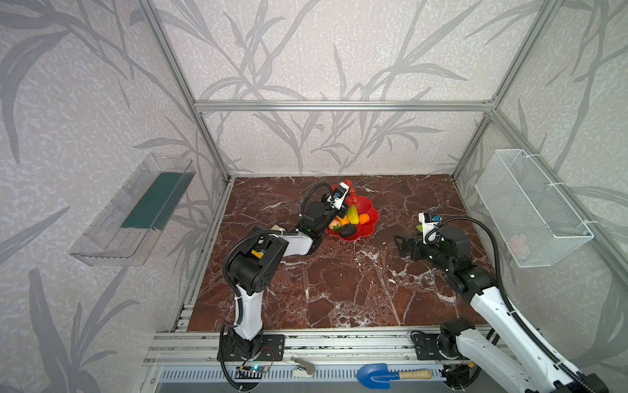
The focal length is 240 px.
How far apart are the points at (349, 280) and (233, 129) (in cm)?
80.3
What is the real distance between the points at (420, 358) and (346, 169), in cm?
84.3
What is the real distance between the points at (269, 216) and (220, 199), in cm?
30.9
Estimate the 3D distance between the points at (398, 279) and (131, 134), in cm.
97.8
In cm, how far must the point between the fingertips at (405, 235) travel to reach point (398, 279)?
20.2
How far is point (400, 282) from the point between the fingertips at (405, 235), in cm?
20.9
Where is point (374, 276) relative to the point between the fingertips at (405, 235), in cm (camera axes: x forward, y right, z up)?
10.5, -8.5, -17.0
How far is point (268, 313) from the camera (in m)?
0.82
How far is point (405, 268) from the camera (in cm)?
92.9
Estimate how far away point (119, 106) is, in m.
0.65
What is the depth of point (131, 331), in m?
0.69
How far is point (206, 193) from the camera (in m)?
1.10
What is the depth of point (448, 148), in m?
1.16
